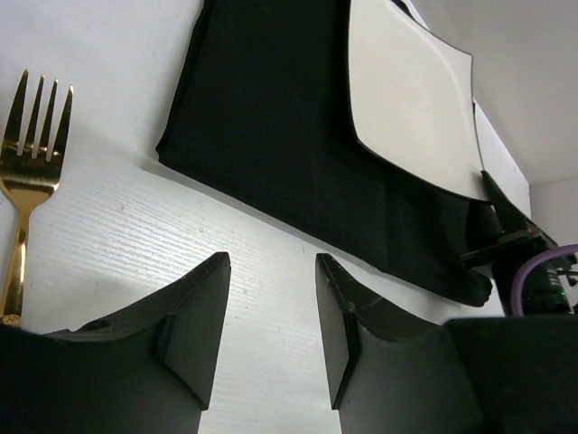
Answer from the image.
[request] Is the gold fork at [28, 181] further left than the gripper is? Return a boolean.
[reply] True
[request] From the tips of the fingers, how far forward along the approach axis is the gold fork at [28, 181] in centimeters? Roughly is fine.
[reply] 3 cm.
